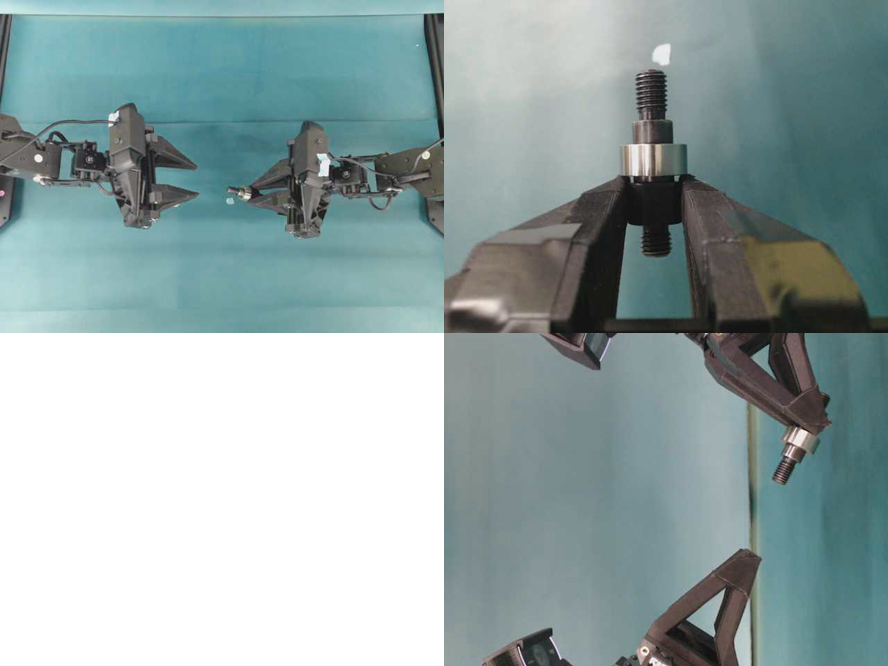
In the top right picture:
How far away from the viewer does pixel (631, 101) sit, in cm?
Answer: 26.4 cm
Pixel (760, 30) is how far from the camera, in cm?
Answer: 26.4 cm
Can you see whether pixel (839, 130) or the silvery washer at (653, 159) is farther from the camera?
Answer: pixel (839, 130)
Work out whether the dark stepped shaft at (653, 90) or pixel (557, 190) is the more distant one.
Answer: pixel (557, 190)
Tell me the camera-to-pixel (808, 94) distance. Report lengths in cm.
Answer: 24.5 cm
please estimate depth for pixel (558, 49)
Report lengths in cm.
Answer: 28.5 cm
